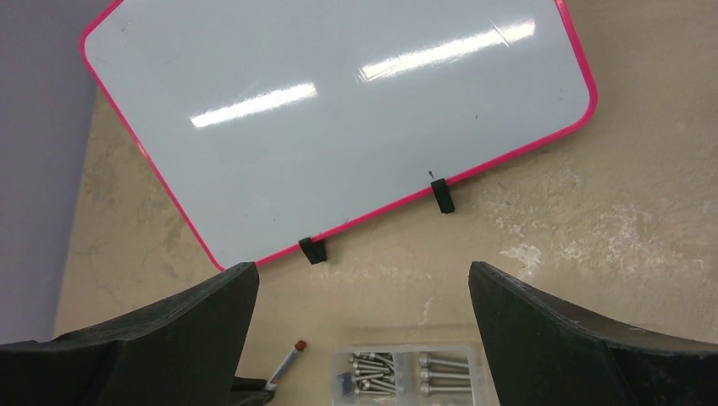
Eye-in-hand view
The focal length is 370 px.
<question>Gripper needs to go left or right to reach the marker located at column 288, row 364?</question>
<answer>left</answer>
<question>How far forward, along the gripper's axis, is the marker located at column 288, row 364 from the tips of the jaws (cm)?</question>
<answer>7.1</answer>
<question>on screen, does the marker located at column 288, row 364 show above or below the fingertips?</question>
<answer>below</answer>
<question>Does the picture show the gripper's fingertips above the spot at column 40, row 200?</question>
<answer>no</answer>
